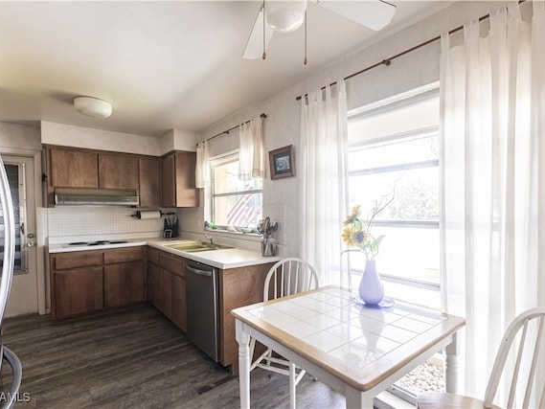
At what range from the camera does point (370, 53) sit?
1.84 metres

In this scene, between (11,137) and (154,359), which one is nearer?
(154,359)

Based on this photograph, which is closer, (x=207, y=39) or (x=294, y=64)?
(x=207, y=39)

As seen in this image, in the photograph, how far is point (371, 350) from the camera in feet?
3.43

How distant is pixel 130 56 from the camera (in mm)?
1907

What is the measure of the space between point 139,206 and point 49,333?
177 cm

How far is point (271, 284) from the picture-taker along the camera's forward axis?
2.41 m

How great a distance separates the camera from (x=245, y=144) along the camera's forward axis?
282 centimetres

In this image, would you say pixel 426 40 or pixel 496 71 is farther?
pixel 426 40

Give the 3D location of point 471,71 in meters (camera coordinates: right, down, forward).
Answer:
(0.98, -0.65, 1.35)

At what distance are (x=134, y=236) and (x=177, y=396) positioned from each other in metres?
2.77

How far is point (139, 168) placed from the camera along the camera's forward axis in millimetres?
3901

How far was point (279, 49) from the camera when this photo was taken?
1849mm

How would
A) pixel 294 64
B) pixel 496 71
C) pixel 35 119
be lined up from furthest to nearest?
pixel 35 119 > pixel 294 64 > pixel 496 71

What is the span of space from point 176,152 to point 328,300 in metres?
2.95

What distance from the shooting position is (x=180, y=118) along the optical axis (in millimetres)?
3246

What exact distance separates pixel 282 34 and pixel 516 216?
1.58 metres

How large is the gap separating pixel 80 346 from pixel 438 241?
126 inches

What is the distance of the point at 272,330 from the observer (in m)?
1.20

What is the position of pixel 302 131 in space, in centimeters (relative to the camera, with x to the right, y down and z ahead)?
(24, -59, 222)

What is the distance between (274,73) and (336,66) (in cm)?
49

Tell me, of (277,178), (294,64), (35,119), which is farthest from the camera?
(35,119)

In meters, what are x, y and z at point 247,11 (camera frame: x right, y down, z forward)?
(-0.13, -1.04, 1.48)
